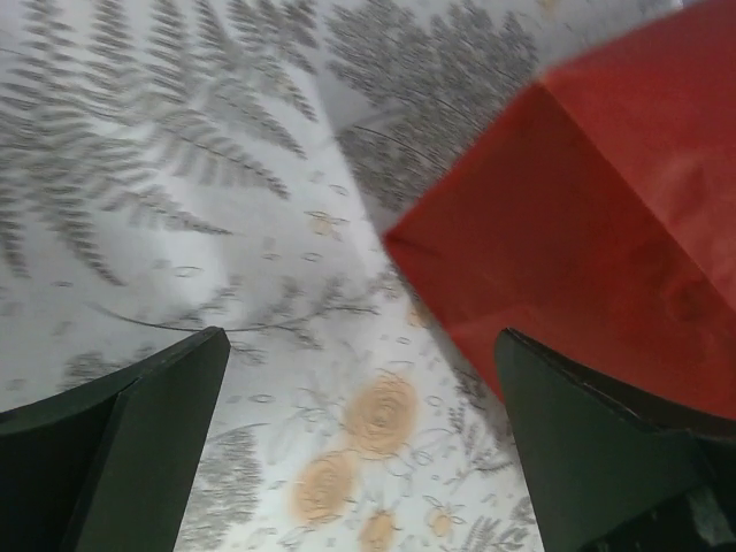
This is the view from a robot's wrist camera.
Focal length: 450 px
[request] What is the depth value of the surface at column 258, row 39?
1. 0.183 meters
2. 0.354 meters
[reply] 1
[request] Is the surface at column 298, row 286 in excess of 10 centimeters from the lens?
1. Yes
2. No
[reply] 1
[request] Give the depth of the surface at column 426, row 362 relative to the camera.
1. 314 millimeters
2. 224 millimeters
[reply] 2
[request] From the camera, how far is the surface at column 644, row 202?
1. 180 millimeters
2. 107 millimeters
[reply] 2
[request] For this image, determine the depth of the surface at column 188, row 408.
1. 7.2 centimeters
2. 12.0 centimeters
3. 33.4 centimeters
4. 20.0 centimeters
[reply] 2
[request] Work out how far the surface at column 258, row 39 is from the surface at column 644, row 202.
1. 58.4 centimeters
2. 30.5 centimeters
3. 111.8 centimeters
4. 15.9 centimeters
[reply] 4
